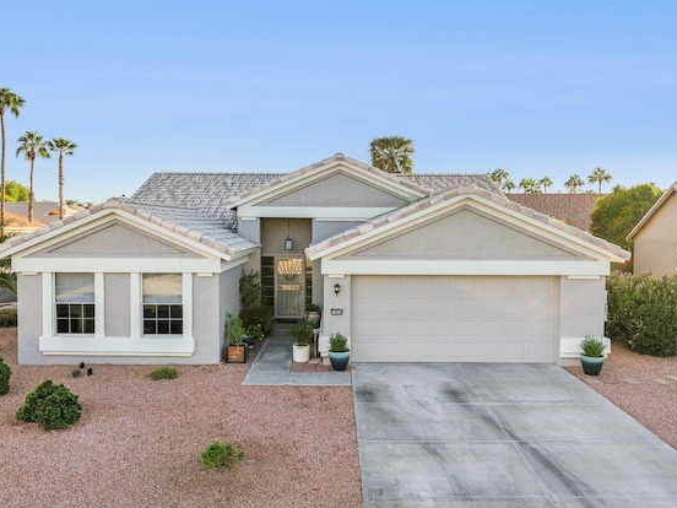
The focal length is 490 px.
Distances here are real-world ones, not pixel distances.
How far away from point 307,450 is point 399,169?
28.1 meters

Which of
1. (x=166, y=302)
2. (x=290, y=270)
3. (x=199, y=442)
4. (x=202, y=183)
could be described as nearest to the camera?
(x=199, y=442)

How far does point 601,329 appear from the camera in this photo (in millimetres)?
12086

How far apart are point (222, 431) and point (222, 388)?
2307 mm

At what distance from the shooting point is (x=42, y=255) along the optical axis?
1176 centimetres

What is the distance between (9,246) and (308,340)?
761cm

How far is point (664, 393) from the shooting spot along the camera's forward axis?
10.3 m

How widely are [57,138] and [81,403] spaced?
48787 mm

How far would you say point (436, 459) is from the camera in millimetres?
7140

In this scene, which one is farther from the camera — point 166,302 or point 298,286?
point 298,286

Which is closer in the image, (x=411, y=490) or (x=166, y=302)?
(x=411, y=490)

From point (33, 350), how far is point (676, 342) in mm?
16784

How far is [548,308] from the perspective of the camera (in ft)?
40.5

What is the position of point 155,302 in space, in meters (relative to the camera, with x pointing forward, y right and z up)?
(11.90, -4.53, -1.20)

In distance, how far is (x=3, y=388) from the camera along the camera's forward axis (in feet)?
31.2

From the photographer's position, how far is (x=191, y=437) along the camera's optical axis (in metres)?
7.73

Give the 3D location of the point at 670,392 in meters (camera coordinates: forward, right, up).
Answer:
(10.36, 7.00, -2.92)

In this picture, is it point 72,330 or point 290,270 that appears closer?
point 72,330

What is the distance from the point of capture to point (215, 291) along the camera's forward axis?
11874 mm

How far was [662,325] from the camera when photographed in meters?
13.2

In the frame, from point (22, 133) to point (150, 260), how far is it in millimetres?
47075

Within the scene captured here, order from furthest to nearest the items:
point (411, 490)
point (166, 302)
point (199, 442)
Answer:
point (166, 302) → point (199, 442) → point (411, 490)

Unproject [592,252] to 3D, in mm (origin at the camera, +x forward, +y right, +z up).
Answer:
(11946, 6164, 40)
